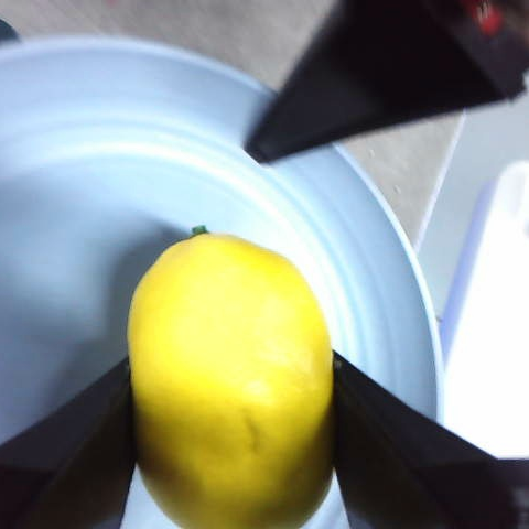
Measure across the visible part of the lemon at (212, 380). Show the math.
Actual span ≈ 4.3 cm
Edges: (131, 380), (332, 380)
Span in the image = 332 − 131 = 201 px
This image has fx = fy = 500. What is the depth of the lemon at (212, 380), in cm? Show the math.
Depth = focal length × actual span ÷ span in the image = 500 × 4.3 ÷ 201 = 10.7 cm
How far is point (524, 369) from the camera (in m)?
0.30
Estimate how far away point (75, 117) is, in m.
0.18
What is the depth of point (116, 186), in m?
0.20
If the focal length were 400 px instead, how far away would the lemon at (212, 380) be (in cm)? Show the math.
Depth = focal length × actual span ÷ span in the image = 400 × 4.3 ÷ 201 = 8.6 cm
